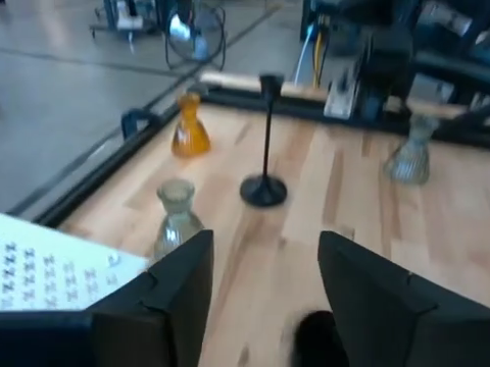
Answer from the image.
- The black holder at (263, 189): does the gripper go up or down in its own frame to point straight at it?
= down
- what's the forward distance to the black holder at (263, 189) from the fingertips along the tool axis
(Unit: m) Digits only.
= 0.340
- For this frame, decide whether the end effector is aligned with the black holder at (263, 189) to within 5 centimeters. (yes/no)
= No
